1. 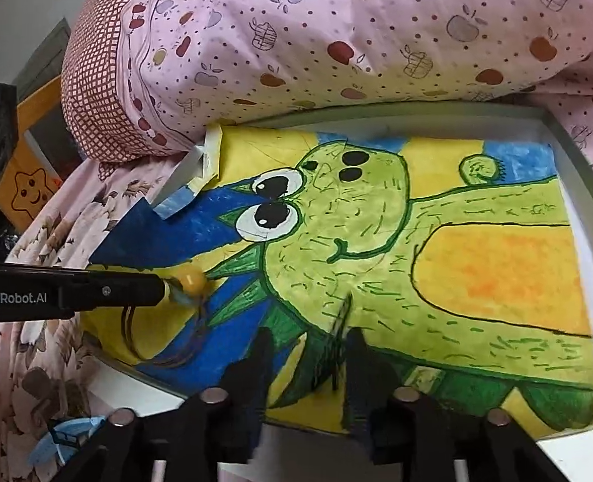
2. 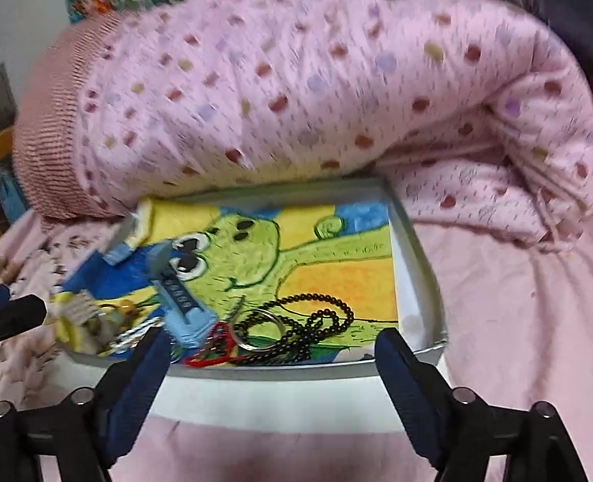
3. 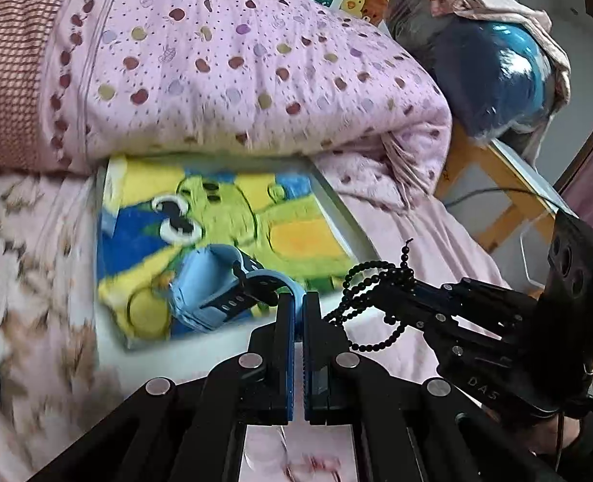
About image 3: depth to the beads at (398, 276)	18.9 cm
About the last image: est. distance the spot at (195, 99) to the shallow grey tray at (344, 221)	28.7 cm
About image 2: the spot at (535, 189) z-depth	27.7 cm
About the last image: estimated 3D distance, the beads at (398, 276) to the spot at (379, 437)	14.8 cm
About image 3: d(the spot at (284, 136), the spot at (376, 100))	14.4 cm
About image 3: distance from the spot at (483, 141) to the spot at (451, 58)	19.3 cm
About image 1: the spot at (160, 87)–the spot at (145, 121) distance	7.2 cm
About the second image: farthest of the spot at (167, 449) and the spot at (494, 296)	the spot at (494, 296)
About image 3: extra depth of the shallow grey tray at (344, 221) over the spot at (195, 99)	18.1 cm
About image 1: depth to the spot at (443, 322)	14.6 cm
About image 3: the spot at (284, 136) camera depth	37.0 cm
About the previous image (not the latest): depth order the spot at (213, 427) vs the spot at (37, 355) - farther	the spot at (37, 355)
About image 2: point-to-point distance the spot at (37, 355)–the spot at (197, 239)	24.8 cm
